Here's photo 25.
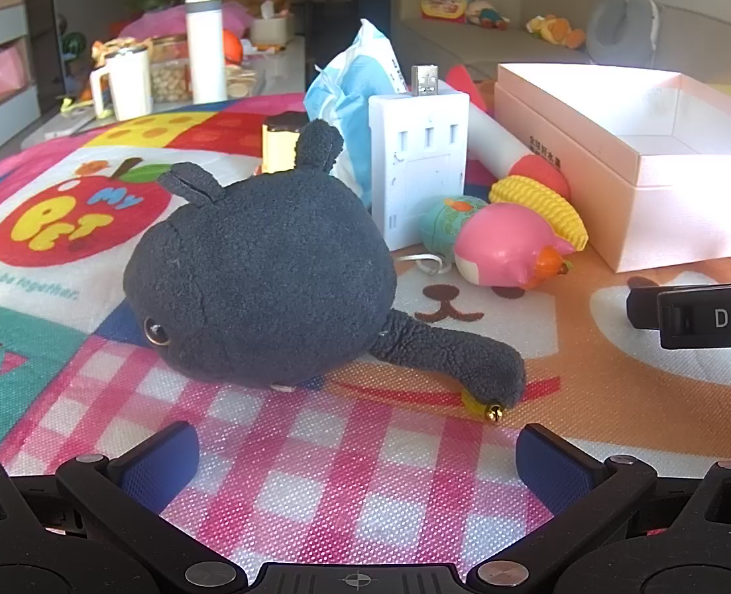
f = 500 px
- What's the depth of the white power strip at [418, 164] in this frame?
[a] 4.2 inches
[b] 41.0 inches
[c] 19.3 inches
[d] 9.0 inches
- [d] 9.0 inches
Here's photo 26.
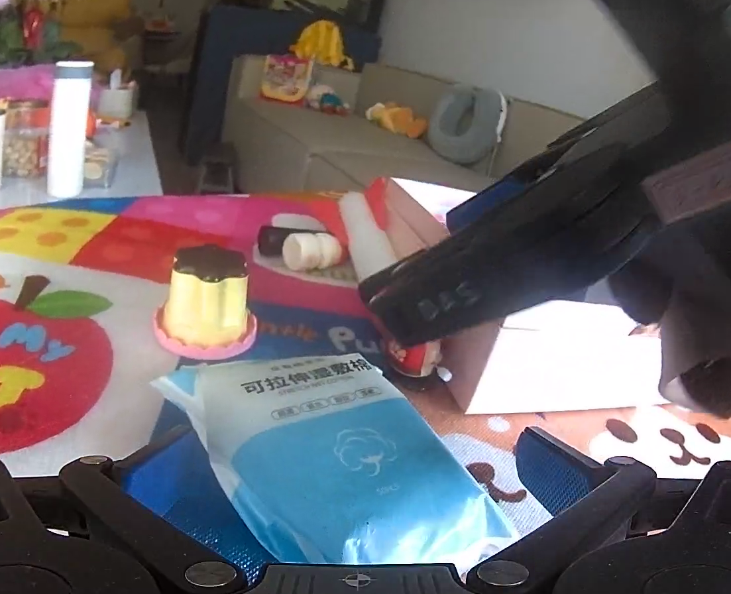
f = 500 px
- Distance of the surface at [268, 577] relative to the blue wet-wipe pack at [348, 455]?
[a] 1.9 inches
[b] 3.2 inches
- [b] 3.2 inches
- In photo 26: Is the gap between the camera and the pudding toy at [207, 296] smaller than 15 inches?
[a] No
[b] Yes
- [b] Yes
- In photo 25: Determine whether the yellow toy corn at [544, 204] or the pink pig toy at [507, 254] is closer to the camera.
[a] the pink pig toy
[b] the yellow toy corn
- [a] the pink pig toy
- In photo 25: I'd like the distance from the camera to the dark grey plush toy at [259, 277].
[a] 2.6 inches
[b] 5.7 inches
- [b] 5.7 inches
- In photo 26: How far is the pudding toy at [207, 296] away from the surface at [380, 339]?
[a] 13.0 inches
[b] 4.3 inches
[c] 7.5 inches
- [b] 4.3 inches
